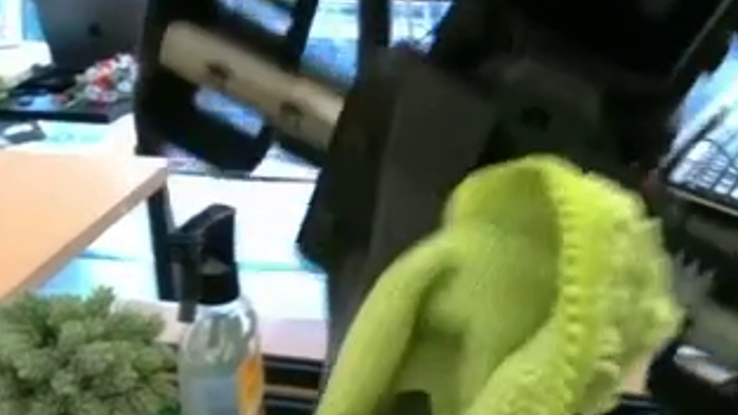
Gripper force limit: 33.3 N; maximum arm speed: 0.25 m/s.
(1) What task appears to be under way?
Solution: A cloth appears to be being handled, possibly for cleaning.
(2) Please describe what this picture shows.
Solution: The picture shows a lime-green cloth in front of a dark mechanical structure, with a clear bottle with a black spray top, a bushy green plant-like object and a light wooden surface to the left.
(3) Depth estimate for the spray bottle at pixel (218, 397), please. Round it.
Solution: 47 centimetres.
(4) Can you tell how much farther the camera is from pixel (145, 284) than from pixel (43, 373)? Round it.
Solution: 182 centimetres.
(5) Tell me which of pixel (673, 12) and the towel at pixel (529, 359) is more distant from the lens.
Solution: Pixel (673, 12).
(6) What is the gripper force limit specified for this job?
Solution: The specified gripper force limit is 33.3 N.
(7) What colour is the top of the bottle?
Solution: The top of the bottle is black.
